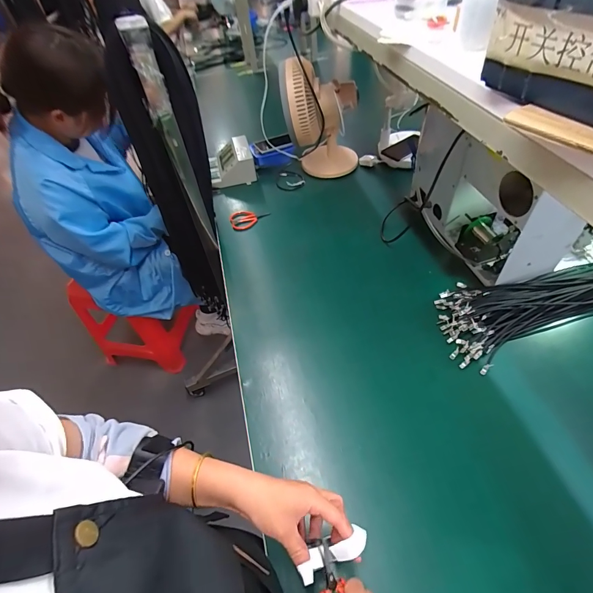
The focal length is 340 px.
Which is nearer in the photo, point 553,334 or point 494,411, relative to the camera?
point 494,411

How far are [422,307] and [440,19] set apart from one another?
0.506 m

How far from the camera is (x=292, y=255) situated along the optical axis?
36.72 inches

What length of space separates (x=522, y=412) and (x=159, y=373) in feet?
4.763

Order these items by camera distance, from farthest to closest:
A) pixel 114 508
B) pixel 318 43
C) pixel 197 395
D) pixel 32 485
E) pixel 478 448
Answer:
pixel 318 43, pixel 197 395, pixel 478 448, pixel 114 508, pixel 32 485

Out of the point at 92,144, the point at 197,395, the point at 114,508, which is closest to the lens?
the point at 114,508

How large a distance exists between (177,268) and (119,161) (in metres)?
0.356

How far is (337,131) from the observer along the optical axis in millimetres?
1078

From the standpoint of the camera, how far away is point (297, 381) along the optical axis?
677 mm

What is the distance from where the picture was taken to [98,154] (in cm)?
100.9

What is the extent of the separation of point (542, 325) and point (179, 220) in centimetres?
97.0

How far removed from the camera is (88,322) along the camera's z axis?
4.695 ft

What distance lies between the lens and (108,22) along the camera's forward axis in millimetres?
628

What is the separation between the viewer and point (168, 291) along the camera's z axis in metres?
1.215

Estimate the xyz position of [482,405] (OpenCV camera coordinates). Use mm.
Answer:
(343, 201, 626)

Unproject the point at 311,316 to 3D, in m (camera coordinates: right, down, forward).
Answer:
(0.037, 0.049, 0.831)

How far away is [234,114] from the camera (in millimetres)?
1577

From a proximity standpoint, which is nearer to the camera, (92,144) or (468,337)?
(468,337)

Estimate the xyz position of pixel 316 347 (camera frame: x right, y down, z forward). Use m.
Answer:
(0.045, 0.115, 0.765)

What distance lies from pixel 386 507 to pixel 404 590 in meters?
0.102

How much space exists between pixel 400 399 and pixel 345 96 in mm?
799

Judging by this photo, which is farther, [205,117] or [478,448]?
[205,117]

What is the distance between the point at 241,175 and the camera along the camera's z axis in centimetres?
110.3
